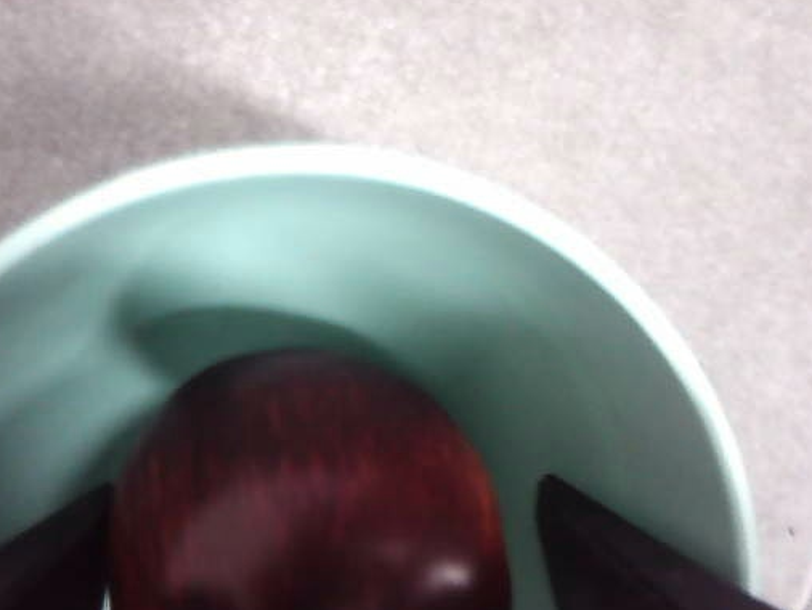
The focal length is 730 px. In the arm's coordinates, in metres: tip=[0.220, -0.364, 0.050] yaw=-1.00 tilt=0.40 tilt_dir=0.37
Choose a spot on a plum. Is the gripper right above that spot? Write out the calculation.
Plum: pixel (312, 535)
Going straight down, the gripper lands at: (337, 500)
Offset right in the image: about -0.006 m
Offset up in the image: about 0.004 m
Image right, in the arm's axes = (cos(yaw), sin(yaw)) = (cos(-1.00), sin(-1.00)) = (0.540, -0.841)
Image up, in the arm's axes = (-sin(yaw), cos(yaw)) = (0.841, 0.540)
Move = offset right * image right + offset up * image up = -0.006 * (0.540, -0.841) + 0.004 * (0.841, 0.540) = (0.000, 0.007) m
New position = tip + move = (0.220, -0.364) + (0.000, 0.007) = (0.220, -0.357) m
Distance to move = sqrt(0.000^2 + 0.007^2) = 0.007 m
Lined up (within 0.02 m)? 0.007 < 0.02, so yes
